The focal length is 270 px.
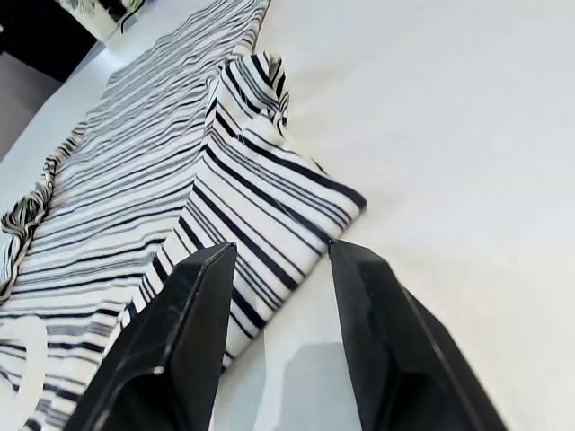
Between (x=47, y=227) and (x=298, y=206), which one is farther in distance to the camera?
(x=47, y=227)

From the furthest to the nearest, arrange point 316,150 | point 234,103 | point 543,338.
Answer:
1. point 234,103
2. point 316,150
3. point 543,338

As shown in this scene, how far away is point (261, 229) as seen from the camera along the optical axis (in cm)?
12.3

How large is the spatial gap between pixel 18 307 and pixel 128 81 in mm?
299

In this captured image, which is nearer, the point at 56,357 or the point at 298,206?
the point at 298,206

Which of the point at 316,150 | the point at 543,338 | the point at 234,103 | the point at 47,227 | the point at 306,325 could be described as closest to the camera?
the point at 543,338

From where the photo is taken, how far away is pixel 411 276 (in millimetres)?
93

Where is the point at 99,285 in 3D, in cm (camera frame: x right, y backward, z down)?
(-11.9, -17.5, 3.5)

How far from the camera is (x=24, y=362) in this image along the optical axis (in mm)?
180

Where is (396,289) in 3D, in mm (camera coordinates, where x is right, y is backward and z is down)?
(27, -67, 14)

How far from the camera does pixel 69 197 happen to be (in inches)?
10.94

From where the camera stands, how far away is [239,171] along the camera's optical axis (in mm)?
146

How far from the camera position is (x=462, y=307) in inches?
3.25

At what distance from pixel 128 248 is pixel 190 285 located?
13.1cm

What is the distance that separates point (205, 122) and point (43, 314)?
7.13 inches

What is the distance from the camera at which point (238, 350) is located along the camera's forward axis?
0.11 meters

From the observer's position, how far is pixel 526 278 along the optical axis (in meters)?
0.08

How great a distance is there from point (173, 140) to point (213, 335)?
0.599ft

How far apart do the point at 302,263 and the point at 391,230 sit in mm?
36

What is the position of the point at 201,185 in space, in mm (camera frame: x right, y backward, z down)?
(-48, -153, -26)

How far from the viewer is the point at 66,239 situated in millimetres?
233

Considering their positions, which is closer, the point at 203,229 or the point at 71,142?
the point at 203,229
